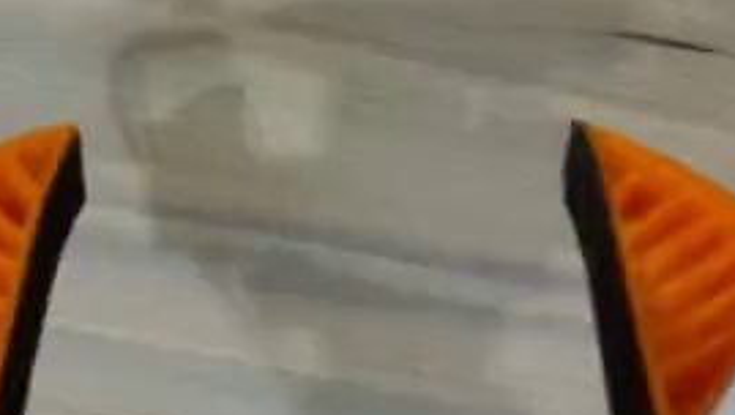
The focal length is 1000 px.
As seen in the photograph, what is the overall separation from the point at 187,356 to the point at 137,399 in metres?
0.029

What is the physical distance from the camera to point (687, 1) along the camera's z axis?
17.99 inches

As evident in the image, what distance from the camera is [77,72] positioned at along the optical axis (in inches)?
16.44

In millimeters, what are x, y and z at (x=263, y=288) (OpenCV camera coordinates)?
(-46, 35, 446)

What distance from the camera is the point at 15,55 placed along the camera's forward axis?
0.412 metres

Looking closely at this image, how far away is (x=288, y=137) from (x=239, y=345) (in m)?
0.095

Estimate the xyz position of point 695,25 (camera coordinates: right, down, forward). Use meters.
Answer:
(0.149, -0.083, 0.459)

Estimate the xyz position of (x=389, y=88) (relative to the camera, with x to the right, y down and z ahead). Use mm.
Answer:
(9, -53, 441)

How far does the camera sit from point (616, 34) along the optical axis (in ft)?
1.489

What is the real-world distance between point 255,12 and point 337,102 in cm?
5.3

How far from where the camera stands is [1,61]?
16.21 inches

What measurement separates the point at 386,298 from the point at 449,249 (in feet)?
0.118

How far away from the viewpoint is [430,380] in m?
0.465

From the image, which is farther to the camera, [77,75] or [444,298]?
[444,298]

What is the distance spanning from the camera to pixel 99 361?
439mm

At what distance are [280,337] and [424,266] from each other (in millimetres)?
72

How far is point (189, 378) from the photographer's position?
0.447 m

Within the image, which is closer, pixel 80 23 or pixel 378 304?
pixel 80 23

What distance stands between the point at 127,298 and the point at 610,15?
0.250m

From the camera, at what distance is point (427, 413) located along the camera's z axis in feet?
1.533
